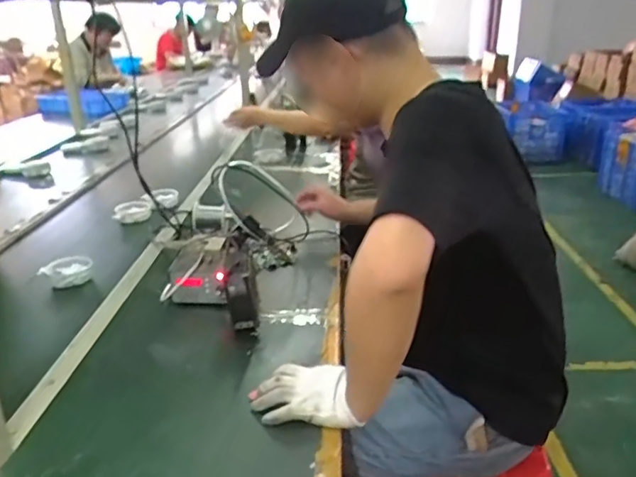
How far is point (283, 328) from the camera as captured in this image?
924mm

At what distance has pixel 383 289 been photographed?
0.548 metres

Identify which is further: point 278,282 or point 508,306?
point 278,282

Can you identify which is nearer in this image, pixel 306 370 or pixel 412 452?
pixel 306 370

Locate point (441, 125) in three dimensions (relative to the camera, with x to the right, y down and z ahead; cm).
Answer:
(15.5, -14.1, 67.4)

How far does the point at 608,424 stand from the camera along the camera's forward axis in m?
1.825

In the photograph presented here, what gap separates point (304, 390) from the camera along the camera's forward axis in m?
0.719

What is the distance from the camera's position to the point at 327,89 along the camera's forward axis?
2.591 ft

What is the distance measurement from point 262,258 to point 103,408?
1.687 feet

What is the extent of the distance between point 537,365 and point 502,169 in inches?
13.46

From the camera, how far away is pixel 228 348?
0.857 meters

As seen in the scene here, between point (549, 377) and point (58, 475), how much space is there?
72.4 cm

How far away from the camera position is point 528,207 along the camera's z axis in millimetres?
820

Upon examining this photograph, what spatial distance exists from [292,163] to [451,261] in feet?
4.241

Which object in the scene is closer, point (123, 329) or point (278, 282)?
point (123, 329)

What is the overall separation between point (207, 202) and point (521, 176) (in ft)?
1.945

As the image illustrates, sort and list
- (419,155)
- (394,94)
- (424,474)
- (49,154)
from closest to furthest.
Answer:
(419,155) → (424,474) → (394,94) → (49,154)

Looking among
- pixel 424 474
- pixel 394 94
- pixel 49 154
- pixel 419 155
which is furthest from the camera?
pixel 49 154

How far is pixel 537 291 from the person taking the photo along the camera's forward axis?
2.714 ft

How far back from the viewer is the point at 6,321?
1115 mm

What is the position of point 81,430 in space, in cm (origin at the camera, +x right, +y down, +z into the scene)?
(-29.9, 24.3, 68.0)

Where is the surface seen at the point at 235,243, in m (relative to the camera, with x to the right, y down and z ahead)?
(-0.142, 0.008, 0.926)

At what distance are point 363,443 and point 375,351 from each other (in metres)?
0.308
